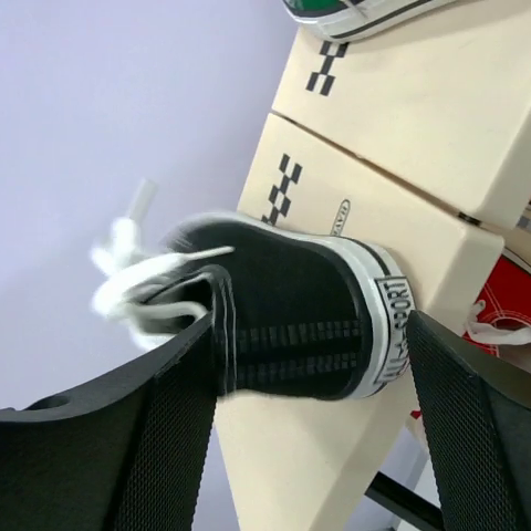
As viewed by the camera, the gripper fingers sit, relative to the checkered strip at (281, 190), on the right.
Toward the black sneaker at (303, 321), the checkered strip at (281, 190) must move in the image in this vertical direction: down.
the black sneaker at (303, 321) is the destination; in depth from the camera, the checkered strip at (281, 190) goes closer
